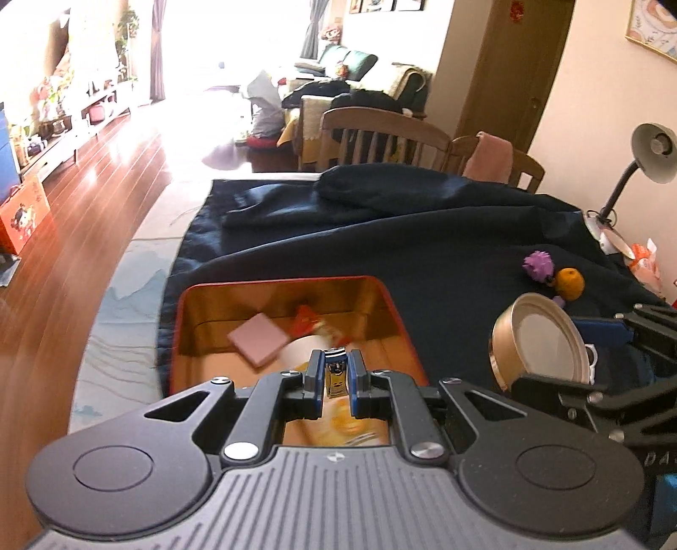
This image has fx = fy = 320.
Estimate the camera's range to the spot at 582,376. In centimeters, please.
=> approximately 14.7 cm
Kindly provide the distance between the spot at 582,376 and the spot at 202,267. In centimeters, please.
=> approximately 36.0 cm
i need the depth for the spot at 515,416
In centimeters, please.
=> approximately 7.0 cm
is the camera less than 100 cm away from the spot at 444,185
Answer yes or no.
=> yes
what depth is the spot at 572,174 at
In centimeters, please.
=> approximately 92.3 cm
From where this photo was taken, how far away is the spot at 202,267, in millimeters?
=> approximately 329 mm
